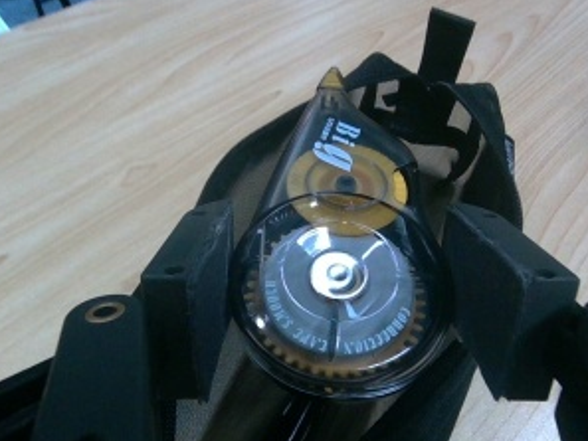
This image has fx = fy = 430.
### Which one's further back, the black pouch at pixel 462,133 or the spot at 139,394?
The black pouch at pixel 462,133.

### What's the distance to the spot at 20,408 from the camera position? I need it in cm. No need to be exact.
That's 6 cm.

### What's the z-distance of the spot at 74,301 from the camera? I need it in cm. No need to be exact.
It's 19 cm away.

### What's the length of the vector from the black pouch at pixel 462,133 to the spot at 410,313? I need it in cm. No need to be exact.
They're about 13 cm apart.

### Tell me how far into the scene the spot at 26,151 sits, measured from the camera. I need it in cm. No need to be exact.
It's about 25 cm away.

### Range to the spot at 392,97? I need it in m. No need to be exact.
That's 0.20 m.

